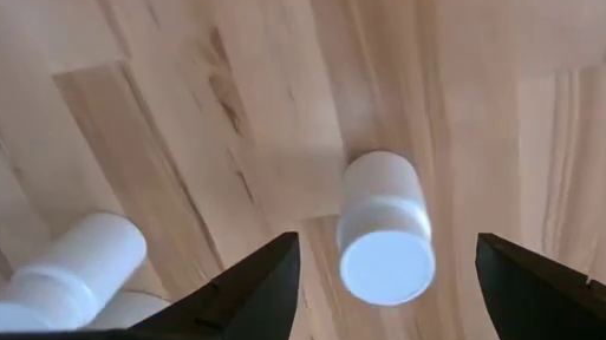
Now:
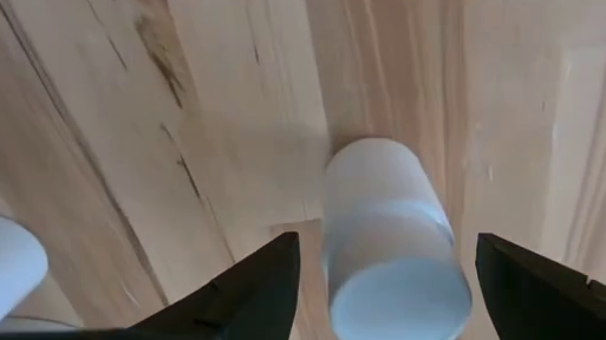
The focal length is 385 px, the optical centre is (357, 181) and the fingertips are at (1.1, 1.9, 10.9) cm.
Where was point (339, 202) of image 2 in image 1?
[349, 197]
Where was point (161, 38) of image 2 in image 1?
[225, 87]
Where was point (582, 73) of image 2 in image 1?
[536, 97]
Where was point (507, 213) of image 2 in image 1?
[488, 208]
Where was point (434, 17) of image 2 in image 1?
[417, 61]
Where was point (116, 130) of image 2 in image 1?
[195, 152]
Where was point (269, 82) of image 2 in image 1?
[300, 114]
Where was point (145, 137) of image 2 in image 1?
[214, 156]
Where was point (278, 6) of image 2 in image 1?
[304, 61]
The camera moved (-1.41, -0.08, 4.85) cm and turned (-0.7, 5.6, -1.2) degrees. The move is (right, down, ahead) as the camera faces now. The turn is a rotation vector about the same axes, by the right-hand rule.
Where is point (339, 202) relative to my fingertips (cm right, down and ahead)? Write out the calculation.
Same point in image 1: (349, 197)
Lens distortion: small
Without the rotation = (349, 197) rotated by (0.7, -5.6, 1.2) degrees = (311, 192)
Shift in x = 311 - 339 = -28 px
Pixels from centre = 311 - 357 = -46 px
Depth = (focal length * move right - pixels from centre * move ahead) / shift = (385 * (-1.41) - (-46) * 4.85) / (-28) = (-542.85 - (-223.1)) / (-28) = -319.75 / (-28) = 11.4 cm
Right of the camera = (x - centre x) * depth / focal length = (339 - 357) * 11.4 / 385 = -0.5 cm
Down from the camera = (y - centre y) * depth / focal length = (202 - 181) * 11.4 / 385 = 0.6 cm
From the fingertips = (right, down, depth) - fingertips = (-0.5, 0.6, 11.4) - (1.1, 1.9, 10.9) = (-1.6, -1.3, 0.5) cm
Would the fingertips close on that exact spot? maybe
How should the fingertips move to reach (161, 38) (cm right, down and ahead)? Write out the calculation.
Same point in image 1: (225, 87)
Lens distortion: small
Without the rotation = (225, 87) rotated by (0.7, -5.6, 1.2) degrees = (183, 75)
Shift in y = 75 - 38 = 37 px
Pixels from centre = 75 - 181 = -106 px
Depth = (focal length * move down - pixels from centre * move ahead) / shift = (385 * (-0.08) - (-106) * 4.85) / 37 = (-30.8 - (-514.1)) / 37 = 483.3 / 37 = 13.1 cm
Right of the camera = (x - centre x) * depth / focal length = (161 - 357) * 13.1 / 385 = -6.7 cm
Down from the camera = (y - centre y) * depth / focal length = (38 - 181) * 13.1 / 385 = -4.9 cm
From the fingertips = (right, down, depth) - fingertips = (-6.7, -4.9, 13.1) - (1.1, 1.9, 10.9) = (-7.8, -6.8, 2.2) cm
Would the fingertips close on that exact spot? no
